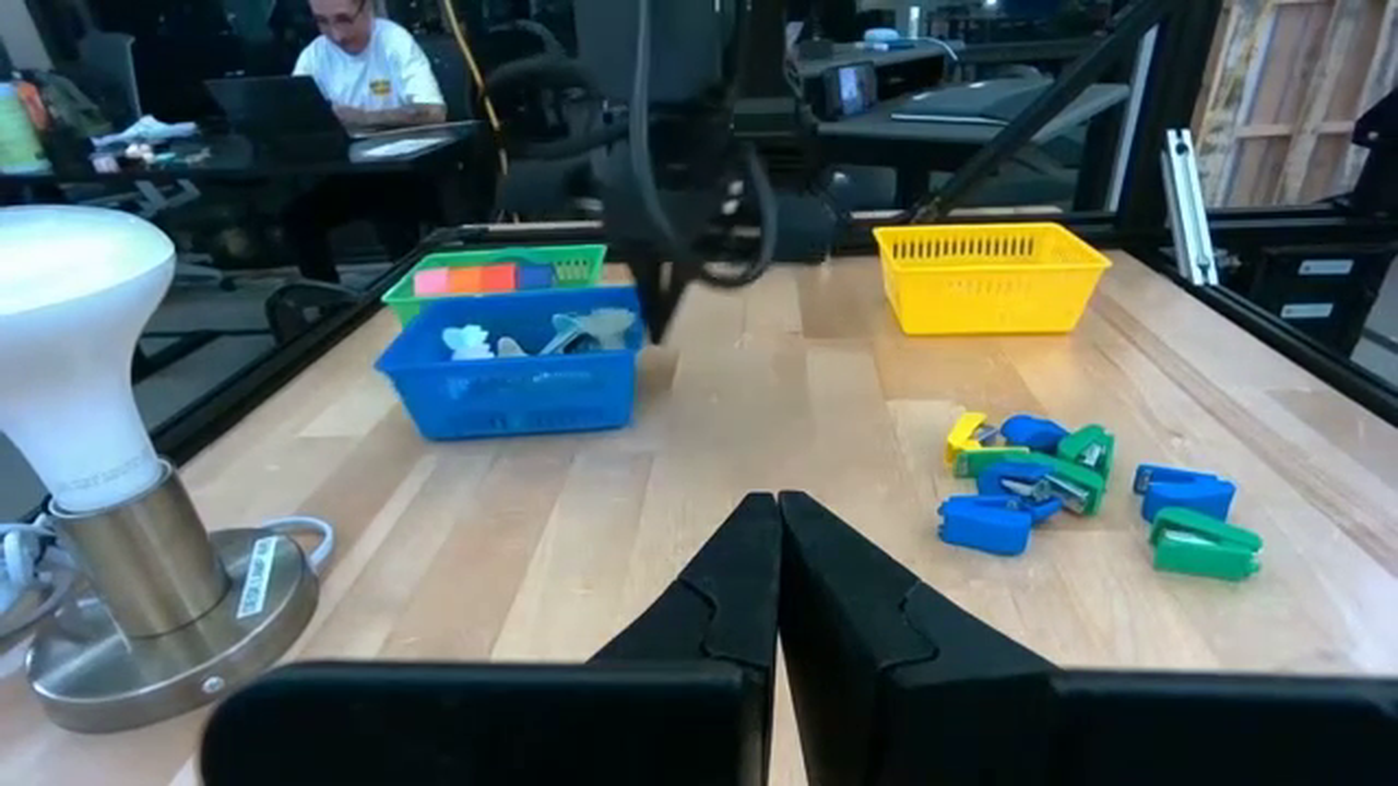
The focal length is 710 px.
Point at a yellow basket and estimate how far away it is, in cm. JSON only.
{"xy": [977, 276], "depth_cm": 49.2}
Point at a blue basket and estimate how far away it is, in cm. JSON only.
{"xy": [503, 396], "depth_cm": 41.1}
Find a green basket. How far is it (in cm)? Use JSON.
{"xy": [575, 260], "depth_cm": 58.7}
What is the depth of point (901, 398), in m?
0.446
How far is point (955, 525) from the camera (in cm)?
32.1
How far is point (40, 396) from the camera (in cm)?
21.9
